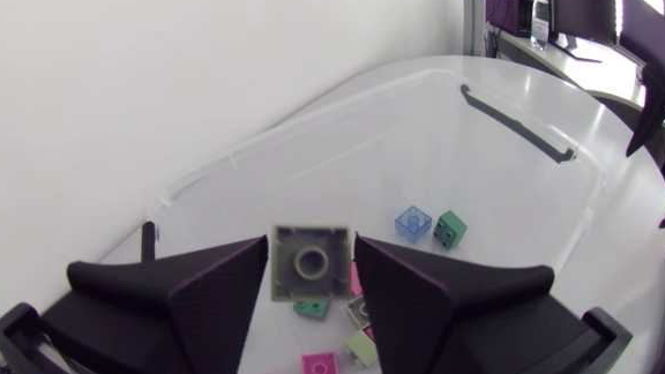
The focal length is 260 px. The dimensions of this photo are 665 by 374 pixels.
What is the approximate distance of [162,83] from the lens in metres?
0.325

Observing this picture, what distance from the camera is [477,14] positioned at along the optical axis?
1.927 feet

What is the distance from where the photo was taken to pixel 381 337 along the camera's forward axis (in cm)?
7.6

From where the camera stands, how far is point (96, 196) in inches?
11.93

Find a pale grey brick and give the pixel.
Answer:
(312,264)

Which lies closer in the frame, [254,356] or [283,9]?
[254,356]

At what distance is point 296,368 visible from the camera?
215 millimetres

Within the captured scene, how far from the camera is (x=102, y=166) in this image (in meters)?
0.297

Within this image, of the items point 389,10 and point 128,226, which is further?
point 389,10

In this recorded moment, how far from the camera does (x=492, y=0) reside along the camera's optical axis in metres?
0.827

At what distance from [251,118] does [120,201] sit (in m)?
0.299

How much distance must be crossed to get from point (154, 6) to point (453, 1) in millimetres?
1279

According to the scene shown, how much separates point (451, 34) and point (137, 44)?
51.21 inches

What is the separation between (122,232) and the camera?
1.188 ft

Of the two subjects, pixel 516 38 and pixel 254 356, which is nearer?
pixel 254 356

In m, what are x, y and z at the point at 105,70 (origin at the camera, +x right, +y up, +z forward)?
(-0.325, 0.165, 0.243)

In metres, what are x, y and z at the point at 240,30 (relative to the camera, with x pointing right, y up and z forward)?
(-0.158, 0.276, 0.382)

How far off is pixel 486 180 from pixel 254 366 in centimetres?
38.3
